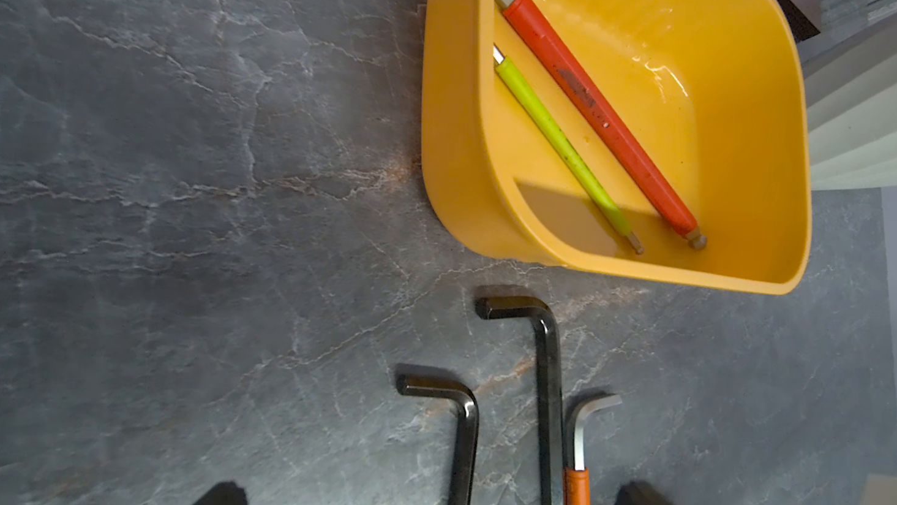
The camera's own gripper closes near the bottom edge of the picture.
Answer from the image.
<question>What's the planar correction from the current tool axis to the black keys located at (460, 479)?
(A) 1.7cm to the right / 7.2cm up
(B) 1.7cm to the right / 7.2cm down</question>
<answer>B</answer>
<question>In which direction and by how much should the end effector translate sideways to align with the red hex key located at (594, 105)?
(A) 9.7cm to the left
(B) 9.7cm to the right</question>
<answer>B</answer>
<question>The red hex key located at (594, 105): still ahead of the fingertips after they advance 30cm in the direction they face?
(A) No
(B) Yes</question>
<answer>A</answer>
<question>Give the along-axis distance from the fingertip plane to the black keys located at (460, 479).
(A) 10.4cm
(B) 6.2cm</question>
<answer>B</answer>
